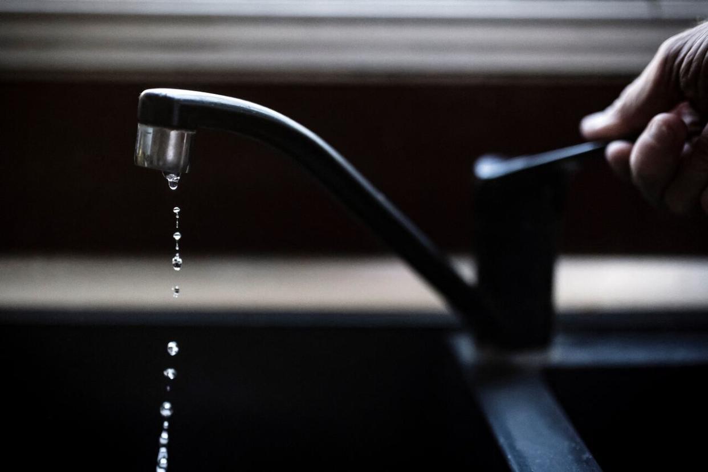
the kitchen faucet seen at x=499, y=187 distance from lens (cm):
54
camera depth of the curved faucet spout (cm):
44
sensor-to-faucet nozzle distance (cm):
40
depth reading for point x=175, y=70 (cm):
64
